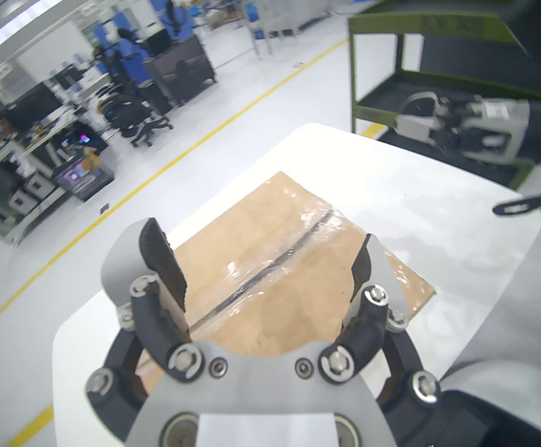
How far into the scene is the point at (216, 241), counting from the camera? (Unit: cm) Tell me briefly. The point at (216, 241) has a depth from the camera of 27.5cm.
How far off is the point at (391, 151) from whoever took this picture? (Unit: cm) Tell me briefly. The point at (391, 151) lies at roughly 47.3cm from the camera.
How far back from the lens is the point at (224, 326)? (Unit: cm) Tell me briefly. The distance from the camera to the point at (224, 326) is 20.5cm.
Is it the case that the point at (361, 321) is closer to the camera than the point at (82, 98)? Return a boolean. true
Is the distance from the camera to the point at (465, 51) greater than the distance to the point at (329, 61)? Return a boolean. false
